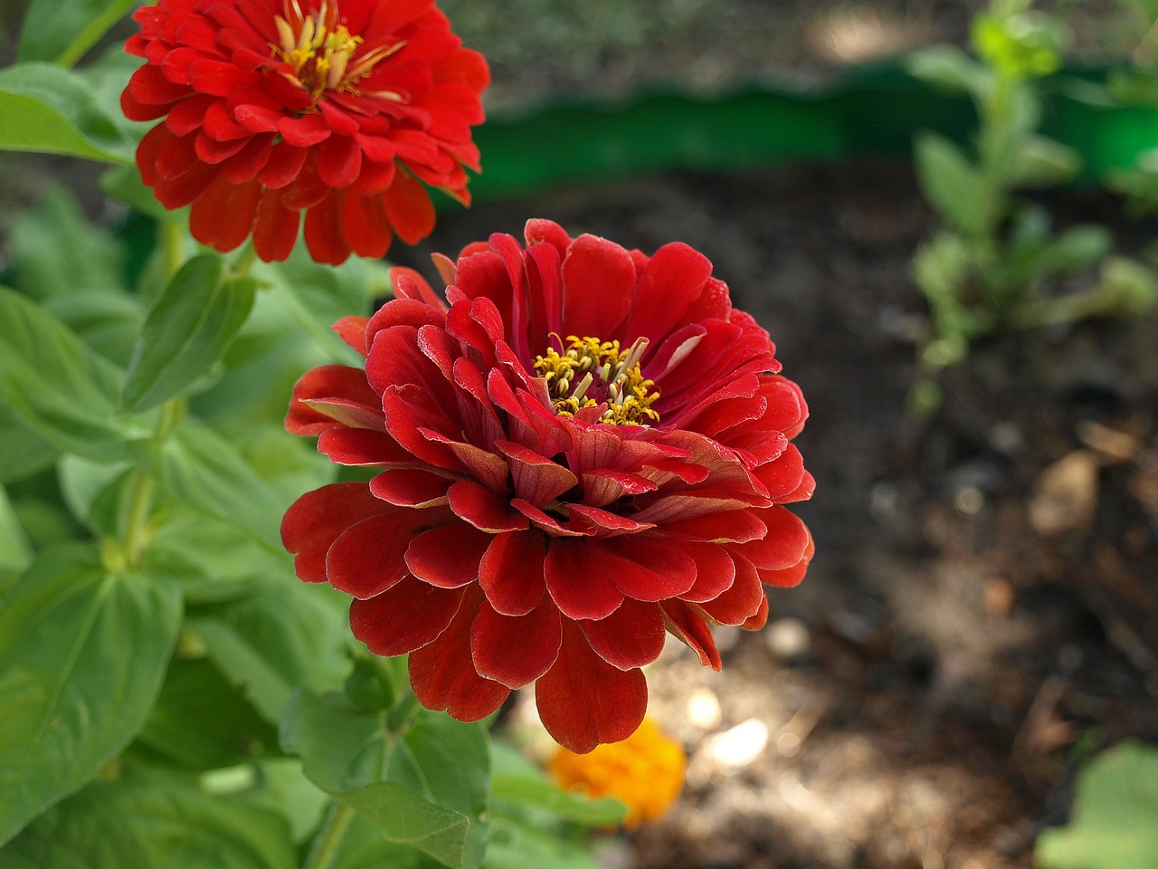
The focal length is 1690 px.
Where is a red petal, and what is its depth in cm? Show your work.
Position in the image: (455, 671)
Endpoints: (460, 720), (467, 592)
Size in the image = √((467 - 460)² + (720 - 592)²) = 128 px
True size ≈ 2.1 cm
Distance = focal length × true size / size in the image = 1690 × 2.1 / 128 = 27.7 cm
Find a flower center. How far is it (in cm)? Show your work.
Position in the image: (600, 380)
Endpoints: (536, 358), (658, 398)
Size in the image = √((658 - 536)² + (398 - 358)²) = 128 px
True size ≈ 2.3 cm
Distance = focal length × true size / size in the image = 1690 × 2.3 / 128 = 30.4 cm
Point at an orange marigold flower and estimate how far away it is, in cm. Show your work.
Position in the image: (628, 772)
Endpoints: (550, 770), (683, 773)
Size in the image = √((683 - 550)² + (773 - 770)²) = 133 px
True size ≈ 3.7 cm
Distance = focal length × true size / size in the image = 1690 × 3.7 / 133 = 47.0 cm
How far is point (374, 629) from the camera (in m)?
0.27
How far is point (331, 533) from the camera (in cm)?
28.0
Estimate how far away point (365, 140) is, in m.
0.30
